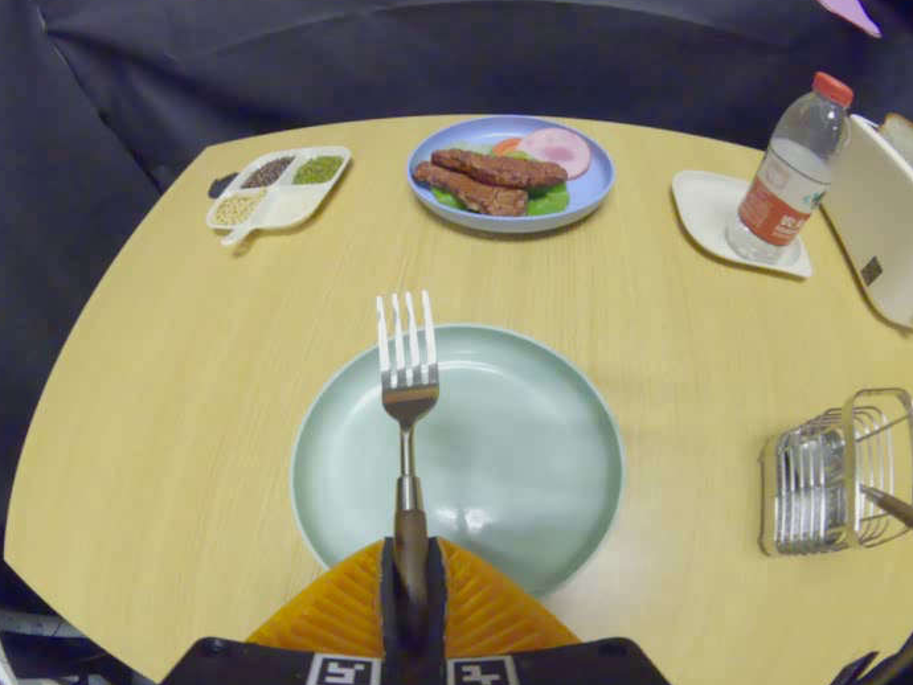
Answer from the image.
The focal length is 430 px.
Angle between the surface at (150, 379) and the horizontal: 0°
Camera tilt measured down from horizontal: 62°
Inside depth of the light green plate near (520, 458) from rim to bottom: 2 cm
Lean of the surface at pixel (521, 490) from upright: 87°
